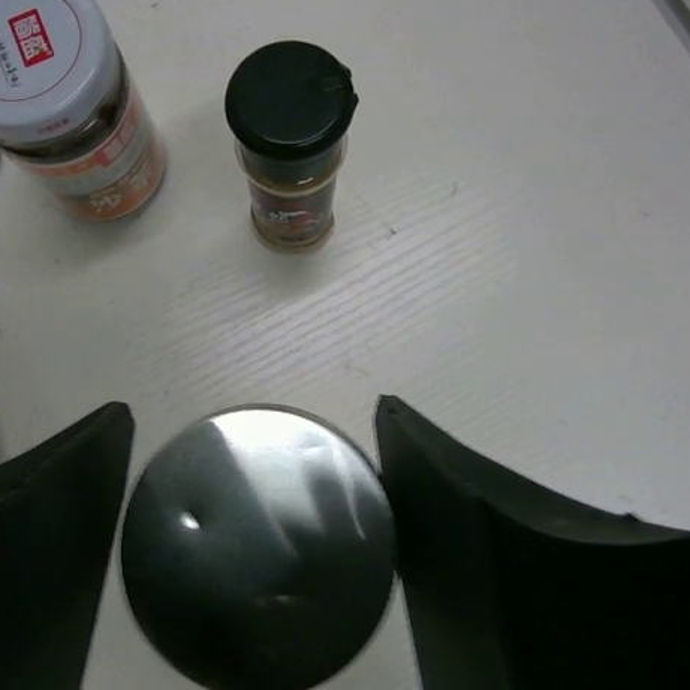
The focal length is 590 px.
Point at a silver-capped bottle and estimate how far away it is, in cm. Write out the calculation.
Pixel: (259, 548)
Edge pixels: (121, 547), (395, 547)
Apparent size = 395 − 121 = 274 px
Real size ≈ 4.8 cm
Depth = focal length × real size / apparent size = 590 × 4.8 / 274 = 10.3 cm
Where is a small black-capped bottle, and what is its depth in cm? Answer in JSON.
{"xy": [292, 142], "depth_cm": 17.9}
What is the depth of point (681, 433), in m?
0.262
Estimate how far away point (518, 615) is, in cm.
6.4
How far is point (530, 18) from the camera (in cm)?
30.0
